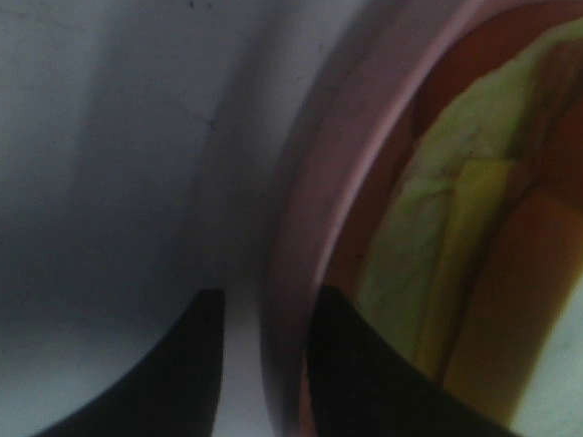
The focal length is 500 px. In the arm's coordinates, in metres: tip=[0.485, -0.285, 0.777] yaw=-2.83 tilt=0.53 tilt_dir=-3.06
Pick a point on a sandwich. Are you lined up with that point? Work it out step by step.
Sandwich: pixel (427, 244)
Going straight down, the gripper lands at: (241, 293)
Error right in the picture ~ 0.031 m
Error up in the picture ~ 0.024 m
Picture right, in the arm's axes = (cos(yaw), sin(yaw)) = (cos(-2.83), sin(-2.83)) = (-0.952, -0.307)
Picture up, in the arm's axes = (-sin(yaw), cos(yaw)) = (0.307, -0.952)
Move = error right * picture right + error up * picture up = 0.031 * (-0.952, -0.307) + 0.024 * (0.307, -0.952) = (-0.022, -0.032) m
New position = tip + move = (0.485, -0.285) + (-0.022, -0.032) = (0.463, -0.317) m
Length of the move = sqrt((-0.022)**2 + (-0.032)**2) = 0.039 m
Lined up (within 0.02 m)? 0.039 >= 0.02, so no
